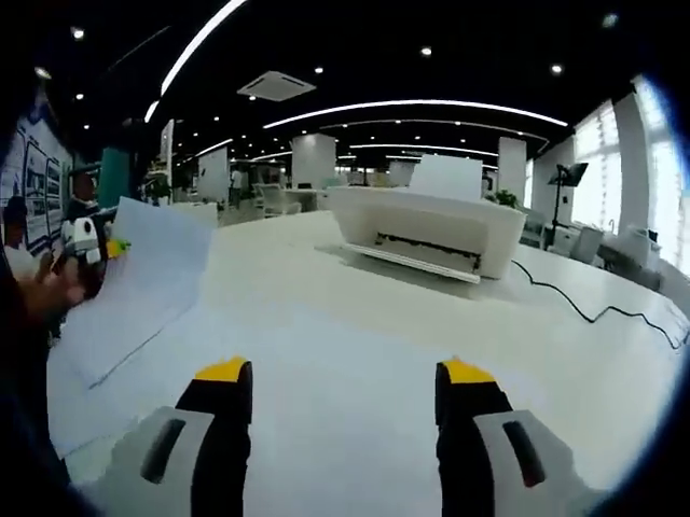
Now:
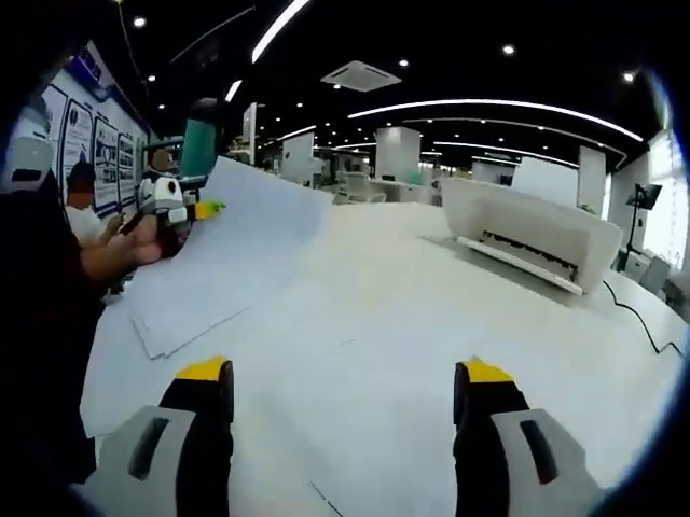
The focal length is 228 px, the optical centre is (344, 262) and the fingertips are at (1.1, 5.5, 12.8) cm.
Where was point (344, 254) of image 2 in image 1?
[232, 276]
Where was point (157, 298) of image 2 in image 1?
[86, 334]
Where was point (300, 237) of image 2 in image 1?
[196, 263]
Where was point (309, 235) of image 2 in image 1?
[203, 261]
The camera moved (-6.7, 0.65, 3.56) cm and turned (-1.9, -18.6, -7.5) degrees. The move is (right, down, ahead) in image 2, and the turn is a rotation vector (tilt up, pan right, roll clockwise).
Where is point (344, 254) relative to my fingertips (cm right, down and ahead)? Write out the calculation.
In image 1: (232, 276)
Lens distortion: too large to triangulate
Estimated depth ≈ 38.1 cm
Right of the camera ≈ 0.1 cm
Down from the camera ≈ -1.2 cm
Offset = (right, down, depth) - fingertips = (0.1, -1.2, 38.1) - (1.1, 5.5, 12.8) = (-1.0, -6.7, 25.3) cm
Is that point where the fingertips would close? no
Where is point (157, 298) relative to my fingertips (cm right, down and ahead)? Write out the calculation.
In image 1: (86, 334)
Lens distortion: too large to triangulate
Estimated depth ≈ 21.1 cm
Right of the camera ≈ -23.3 cm
Down from the camera ≈ 4.6 cm
Offset = (right, down, depth) - fingertips = (-23.3, 4.6, 21.1) - (1.1, 5.5, 12.8) = (-24.4, -0.9, 8.3) cm
Is that point where the fingertips would close? no
